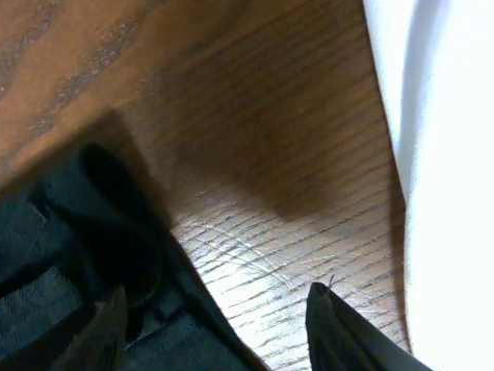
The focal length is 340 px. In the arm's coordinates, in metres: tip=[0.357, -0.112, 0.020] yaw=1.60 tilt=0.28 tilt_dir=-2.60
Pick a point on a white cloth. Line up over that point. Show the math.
White cloth: pixel (464, 49)
Going straight down, the gripper lands at: (228, 263)
Offset right in the image: about 0.067 m
Offset up in the image: about 0.073 m
Image right, in the arm's axes = (cos(yaw), sin(yaw)) = (cos(1.60), sin(1.60)) = (-0.029, 1.000)
Image up, in the arm's axes = (-sin(yaw), cos(yaw)) = (-1.000, -0.029)
Move = offset right * image right + offset up * image up = 0.067 * (-0.029, 1.000) + 0.073 * (-1.000, -0.029) = (-0.075, 0.065) m
Goal = tip + move = (0.357, -0.112) + (-0.075, 0.065) = (0.282, -0.047) m
Length of the move = sqrt((-0.075)^2 + 0.065^2) = 0.099 m
Lined up to begin with (within 0.02 m)? 0.099 >= 0.02, so no
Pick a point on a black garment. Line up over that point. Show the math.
Black garment: pixel (57, 289)
Going straight down, the gripper lands at: (228, 263)
Offset right in the image: about -0.065 m
Offset up in the image: about -0.012 m
Image right, in the arm's axes = (cos(yaw), sin(yaw)) = (cos(1.60), sin(1.60)) = (-0.029, 1.000)
Image up, in the arm's axes = (-sin(yaw), cos(yaw)) = (-1.000, -0.029)
Move = offset right * image right + offset up * image up = -0.065 * (-0.029, 1.000) + (-0.012) * (-1.000, -0.029) = (0.014, -0.065) m
Goal = tip + move = (0.357, -0.112) + (0.014, -0.065) = (0.371, -0.177) m
Length of the move = sqrt(0.014^2 + (-0.065)^2) = 0.066 m
Lined up to begin with (within 0.02 m)? 0.066 >= 0.02, so no
